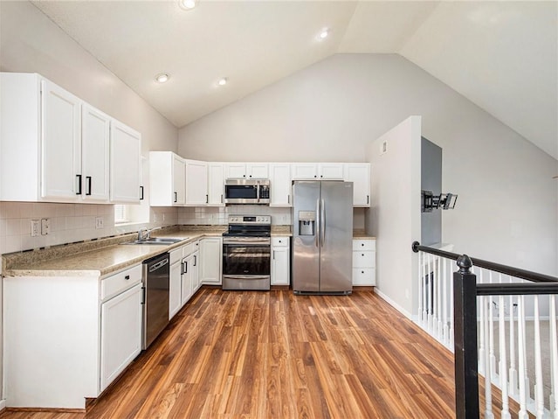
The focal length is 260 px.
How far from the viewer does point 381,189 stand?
4.20 metres

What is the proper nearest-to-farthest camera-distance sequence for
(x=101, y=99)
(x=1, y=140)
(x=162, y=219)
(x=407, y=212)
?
(x=1, y=140)
(x=101, y=99)
(x=407, y=212)
(x=162, y=219)

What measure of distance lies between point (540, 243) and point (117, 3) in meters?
7.10

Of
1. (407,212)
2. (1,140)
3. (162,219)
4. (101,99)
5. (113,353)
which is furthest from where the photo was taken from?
(162,219)

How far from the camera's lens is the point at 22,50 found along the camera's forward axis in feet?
6.14

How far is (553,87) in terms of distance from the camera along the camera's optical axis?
364 centimetres

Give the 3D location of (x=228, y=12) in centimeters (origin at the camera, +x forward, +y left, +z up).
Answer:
(277, 53, 205)

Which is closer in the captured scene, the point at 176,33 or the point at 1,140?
the point at 1,140

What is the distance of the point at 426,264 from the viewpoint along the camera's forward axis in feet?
10.4

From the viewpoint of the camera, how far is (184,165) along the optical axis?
14.5 feet

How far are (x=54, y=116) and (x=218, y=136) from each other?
345cm

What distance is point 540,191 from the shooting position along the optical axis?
4904 mm

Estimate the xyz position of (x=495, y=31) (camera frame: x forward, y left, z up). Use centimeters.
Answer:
(342, -279, 229)

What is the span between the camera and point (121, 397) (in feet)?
6.12

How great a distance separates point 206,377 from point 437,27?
5385 millimetres

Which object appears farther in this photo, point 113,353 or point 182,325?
point 182,325

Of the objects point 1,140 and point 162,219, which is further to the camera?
point 162,219

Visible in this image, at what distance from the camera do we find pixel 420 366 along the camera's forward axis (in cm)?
225

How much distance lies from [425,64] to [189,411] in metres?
5.99

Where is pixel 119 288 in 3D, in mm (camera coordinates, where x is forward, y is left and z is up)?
(1967, 1189, -585)

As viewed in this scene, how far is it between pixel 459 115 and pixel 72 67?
5843 millimetres

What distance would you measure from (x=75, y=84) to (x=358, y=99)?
4.37m

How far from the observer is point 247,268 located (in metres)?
4.33
